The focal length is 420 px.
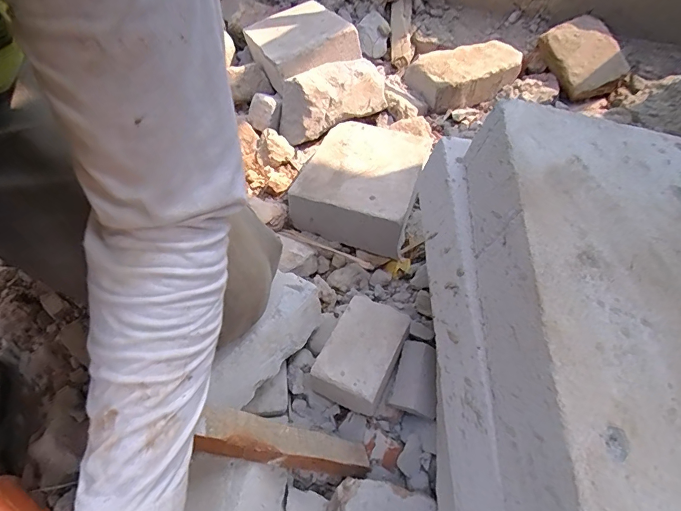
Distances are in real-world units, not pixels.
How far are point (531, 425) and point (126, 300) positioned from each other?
26.0 centimetres

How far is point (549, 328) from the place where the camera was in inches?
10.10

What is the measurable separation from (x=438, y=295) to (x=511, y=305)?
4.43 inches

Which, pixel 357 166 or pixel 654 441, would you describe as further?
pixel 357 166

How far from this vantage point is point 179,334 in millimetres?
263

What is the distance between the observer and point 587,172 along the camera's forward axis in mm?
346

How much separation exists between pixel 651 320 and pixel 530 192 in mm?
117

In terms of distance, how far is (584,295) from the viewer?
0.27 m

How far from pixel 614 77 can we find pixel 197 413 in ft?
3.06

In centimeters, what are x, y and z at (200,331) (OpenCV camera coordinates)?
(-9.3, 5.0, 27.5)

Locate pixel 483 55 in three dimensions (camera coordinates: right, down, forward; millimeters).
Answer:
(287, -402, 834)

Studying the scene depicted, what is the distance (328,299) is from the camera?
563 millimetres

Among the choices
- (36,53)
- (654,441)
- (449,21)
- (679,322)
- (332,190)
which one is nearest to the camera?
(36,53)

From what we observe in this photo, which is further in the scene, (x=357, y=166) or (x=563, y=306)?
(x=357, y=166)

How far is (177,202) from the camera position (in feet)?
0.80

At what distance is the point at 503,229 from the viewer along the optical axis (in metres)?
0.33

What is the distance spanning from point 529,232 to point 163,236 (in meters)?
0.24

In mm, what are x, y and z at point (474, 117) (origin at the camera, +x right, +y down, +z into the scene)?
(263, -269, 813)

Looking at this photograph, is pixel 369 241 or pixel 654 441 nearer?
pixel 654 441

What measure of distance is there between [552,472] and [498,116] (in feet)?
0.93

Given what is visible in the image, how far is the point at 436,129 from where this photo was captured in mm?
812

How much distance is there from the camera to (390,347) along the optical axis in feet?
1.51

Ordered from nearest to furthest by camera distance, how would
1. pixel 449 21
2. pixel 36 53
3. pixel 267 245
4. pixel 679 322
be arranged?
pixel 36 53 < pixel 679 322 < pixel 267 245 < pixel 449 21
